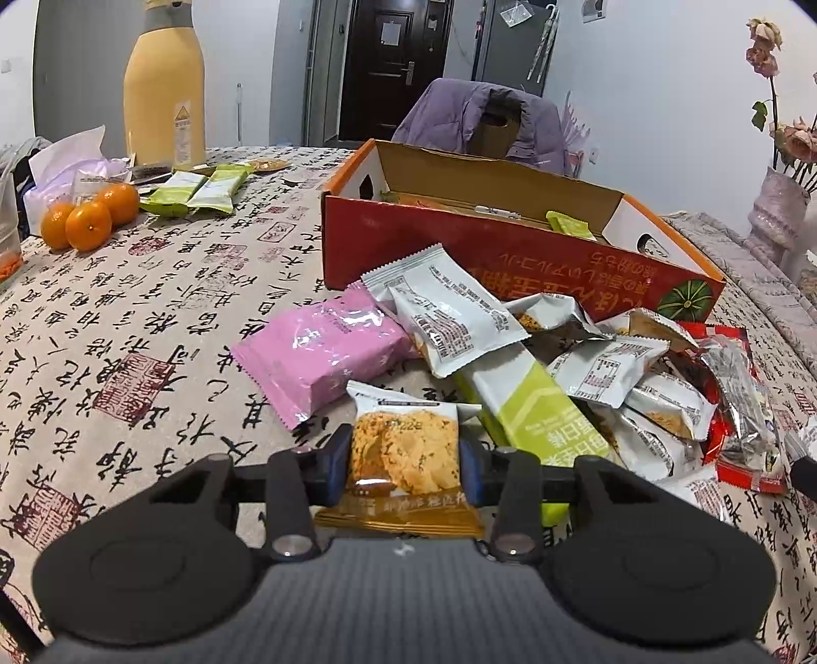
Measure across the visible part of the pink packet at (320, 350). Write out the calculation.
Actual size ≈ 7.7 cm
Edges: (260, 386), (384, 314)
Size in pixels = √((384 − 260)² + (386 − 314)²) = 143 px
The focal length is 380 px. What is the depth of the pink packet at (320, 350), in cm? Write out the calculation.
Depth = focal length × actual size ÷ size in pixels = 380 × 7.7 ÷ 143 = 20.5 cm
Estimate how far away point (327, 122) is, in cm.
380.1
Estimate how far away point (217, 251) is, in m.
0.30
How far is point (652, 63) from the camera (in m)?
1.02
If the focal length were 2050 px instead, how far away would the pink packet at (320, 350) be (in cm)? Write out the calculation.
Depth = focal length × actual size ÷ size in pixels = 2050 × 7.7 ÷ 143 = 110.4 cm
